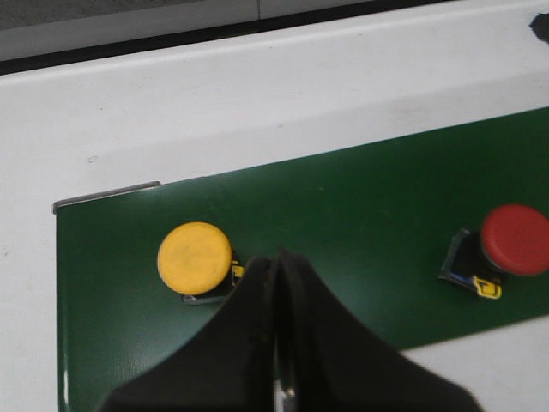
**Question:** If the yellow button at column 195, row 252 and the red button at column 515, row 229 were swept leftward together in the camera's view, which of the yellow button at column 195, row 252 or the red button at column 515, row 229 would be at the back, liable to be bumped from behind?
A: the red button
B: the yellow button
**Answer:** A

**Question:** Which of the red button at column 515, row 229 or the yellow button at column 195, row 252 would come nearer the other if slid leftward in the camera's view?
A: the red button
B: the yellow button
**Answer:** A

